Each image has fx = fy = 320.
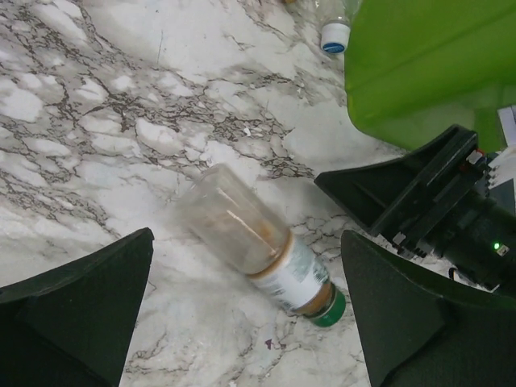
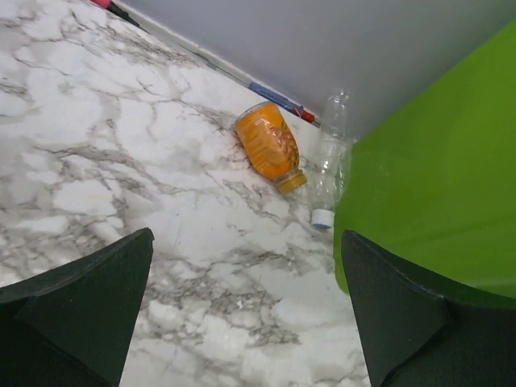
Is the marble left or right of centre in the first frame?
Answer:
left
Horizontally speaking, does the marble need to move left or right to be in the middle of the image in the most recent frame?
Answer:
right
